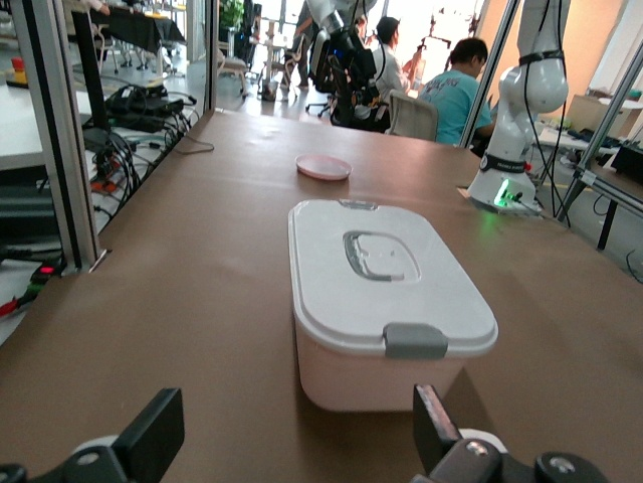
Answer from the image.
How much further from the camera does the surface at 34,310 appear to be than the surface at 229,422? 9.8 cm more distance.
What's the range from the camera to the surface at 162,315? 58.6 cm from the camera.
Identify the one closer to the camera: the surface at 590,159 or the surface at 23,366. The surface at 23,366.
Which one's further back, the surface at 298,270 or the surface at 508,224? The surface at 508,224 is more distant.
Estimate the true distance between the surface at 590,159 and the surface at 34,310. It's about 220.3 cm.
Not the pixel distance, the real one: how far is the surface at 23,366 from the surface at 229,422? About 26.4 cm apart.
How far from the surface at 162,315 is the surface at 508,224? Around 94.2 cm, point to point.
